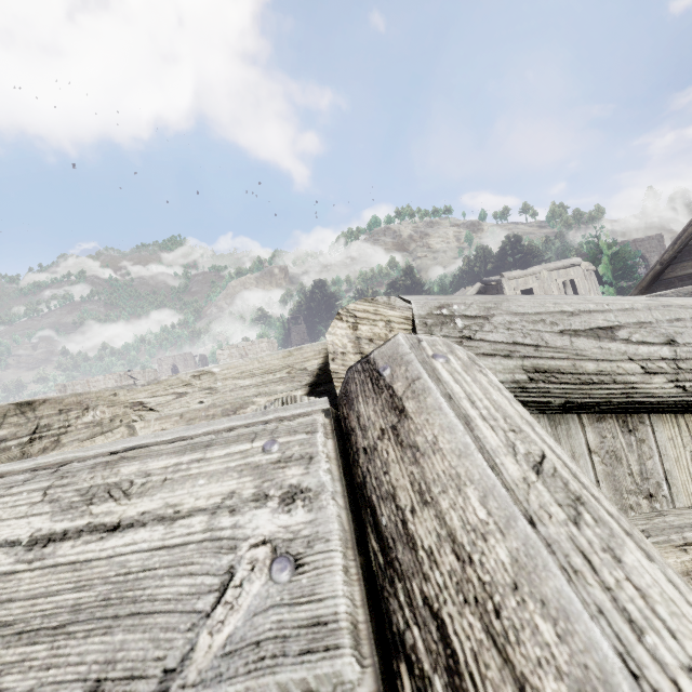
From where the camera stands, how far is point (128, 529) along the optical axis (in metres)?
0.69

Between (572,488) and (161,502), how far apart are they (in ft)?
2.51

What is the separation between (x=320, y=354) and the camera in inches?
134

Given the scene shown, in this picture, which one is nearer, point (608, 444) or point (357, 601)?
point (357, 601)

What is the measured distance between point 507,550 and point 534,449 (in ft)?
0.60

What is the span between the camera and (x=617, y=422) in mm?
1170

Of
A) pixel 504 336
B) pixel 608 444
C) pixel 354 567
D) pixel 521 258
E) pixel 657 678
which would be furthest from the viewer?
pixel 521 258

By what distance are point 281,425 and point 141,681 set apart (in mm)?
499

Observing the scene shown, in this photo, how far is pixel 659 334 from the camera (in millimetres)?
1101

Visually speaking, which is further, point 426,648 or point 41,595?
point 41,595

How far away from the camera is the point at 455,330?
42.9 inches

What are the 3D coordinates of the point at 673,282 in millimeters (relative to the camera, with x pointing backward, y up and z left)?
(-9477, 1732, -8958)

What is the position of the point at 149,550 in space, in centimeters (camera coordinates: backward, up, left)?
(-64, -38, 36)

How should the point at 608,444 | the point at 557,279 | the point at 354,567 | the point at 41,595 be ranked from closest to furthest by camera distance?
the point at 354,567 → the point at 41,595 → the point at 608,444 → the point at 557,279

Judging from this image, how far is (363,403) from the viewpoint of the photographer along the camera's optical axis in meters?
0.77

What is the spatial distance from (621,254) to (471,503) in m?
28.2

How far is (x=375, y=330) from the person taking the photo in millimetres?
1122

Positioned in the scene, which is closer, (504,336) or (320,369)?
(504,336)

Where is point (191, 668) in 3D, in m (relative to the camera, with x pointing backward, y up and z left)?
(-0.48, -0.44, 0.21)

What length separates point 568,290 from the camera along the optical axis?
20578 millimetres

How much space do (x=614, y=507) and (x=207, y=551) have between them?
2.20 ft

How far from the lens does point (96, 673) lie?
49 cm

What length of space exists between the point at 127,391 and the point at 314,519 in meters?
3.43
